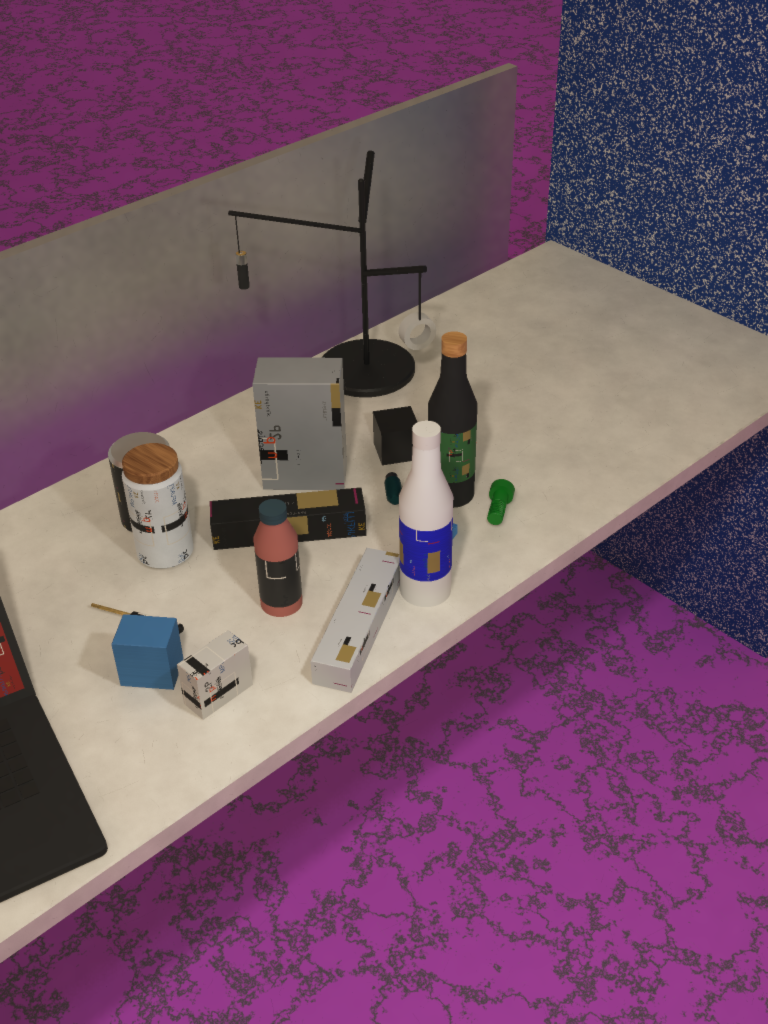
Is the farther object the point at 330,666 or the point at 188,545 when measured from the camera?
the point at 188,545

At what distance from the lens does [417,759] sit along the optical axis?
6.640 feet

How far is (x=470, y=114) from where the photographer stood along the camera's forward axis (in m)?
2.00

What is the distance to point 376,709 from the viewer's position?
6.918 ft

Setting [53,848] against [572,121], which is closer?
[53,848]

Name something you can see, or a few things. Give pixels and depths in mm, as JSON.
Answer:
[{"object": "box", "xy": [215, 674], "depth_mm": 1282}]

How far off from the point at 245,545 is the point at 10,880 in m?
0.51

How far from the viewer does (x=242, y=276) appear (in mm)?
1626

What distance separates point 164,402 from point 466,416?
55.7cm

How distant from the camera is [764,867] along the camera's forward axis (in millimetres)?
1855

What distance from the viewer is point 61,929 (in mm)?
1795

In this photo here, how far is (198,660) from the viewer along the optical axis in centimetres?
128.3

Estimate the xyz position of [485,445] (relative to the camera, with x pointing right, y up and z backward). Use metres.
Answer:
(0.137, 0.090, -1.667)

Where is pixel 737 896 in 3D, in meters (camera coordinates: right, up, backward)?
(0.519, -0.564, -1.818)

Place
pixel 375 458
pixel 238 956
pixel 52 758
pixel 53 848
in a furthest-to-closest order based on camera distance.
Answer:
pixel 238 956 > pixel 375 458 > pixel 52 758 > pixel 53 848

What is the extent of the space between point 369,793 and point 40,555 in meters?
0.73

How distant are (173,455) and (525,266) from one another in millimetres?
858

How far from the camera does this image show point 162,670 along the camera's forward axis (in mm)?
1317
